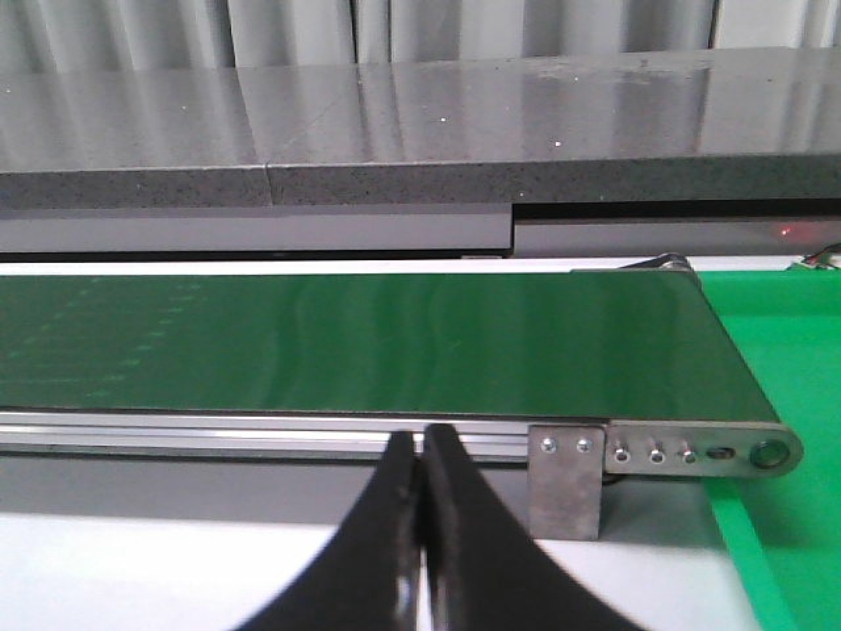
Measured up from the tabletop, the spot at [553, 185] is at 2.8 inches.
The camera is 10.1 inches above the tabletop.
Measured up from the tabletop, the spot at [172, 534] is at 0.0 inches.
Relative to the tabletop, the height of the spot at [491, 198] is 2.4 inches.
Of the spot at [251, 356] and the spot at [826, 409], the spot at [826, 409] is lower.
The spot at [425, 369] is 2.7 inches above the tabletop.
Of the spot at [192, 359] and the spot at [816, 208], the spot at [192, 359] is higher.
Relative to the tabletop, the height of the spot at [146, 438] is 2.2 inches.
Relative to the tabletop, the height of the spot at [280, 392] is 2.7 inches.
